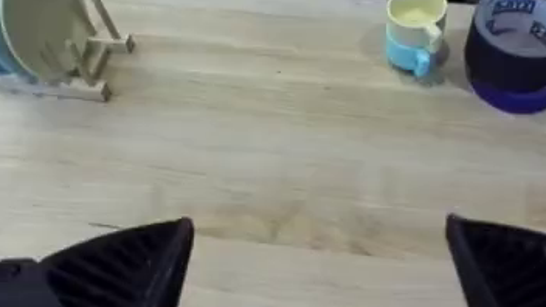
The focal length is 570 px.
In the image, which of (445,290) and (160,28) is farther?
(160,28)

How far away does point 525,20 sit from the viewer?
53.9 cm

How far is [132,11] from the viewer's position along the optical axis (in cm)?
65.6

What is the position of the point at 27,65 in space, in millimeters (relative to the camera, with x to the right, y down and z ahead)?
(-224, -80, 541)

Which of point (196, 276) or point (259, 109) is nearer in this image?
point (196, 276)

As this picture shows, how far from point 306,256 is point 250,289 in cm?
5.3

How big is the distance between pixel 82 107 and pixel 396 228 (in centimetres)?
33.1

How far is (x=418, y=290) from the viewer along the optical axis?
1.463 ft

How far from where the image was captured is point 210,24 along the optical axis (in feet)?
2.08

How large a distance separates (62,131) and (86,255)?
0.45 m

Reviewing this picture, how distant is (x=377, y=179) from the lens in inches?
19.96

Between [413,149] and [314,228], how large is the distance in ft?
0.40

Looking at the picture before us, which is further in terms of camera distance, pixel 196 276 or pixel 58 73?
pixel 58 73

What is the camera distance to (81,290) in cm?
14.4

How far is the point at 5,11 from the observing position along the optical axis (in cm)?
51.5

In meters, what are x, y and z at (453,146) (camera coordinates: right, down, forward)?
(0.168, -0.007, 0.519)

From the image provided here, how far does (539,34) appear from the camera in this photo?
53.2cm

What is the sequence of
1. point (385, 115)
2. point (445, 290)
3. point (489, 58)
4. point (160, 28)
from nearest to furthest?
point (445, 290)
point (489, 58)
point (385, 115)
point (160, 28)

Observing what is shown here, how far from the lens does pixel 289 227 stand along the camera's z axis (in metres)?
0.49

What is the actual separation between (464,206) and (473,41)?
0.15 metres

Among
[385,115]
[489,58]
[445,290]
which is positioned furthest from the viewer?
[385,115]

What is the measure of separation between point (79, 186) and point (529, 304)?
0.47 meters

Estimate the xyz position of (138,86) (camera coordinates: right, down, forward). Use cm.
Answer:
(-13.6, -6.8, 59.4)
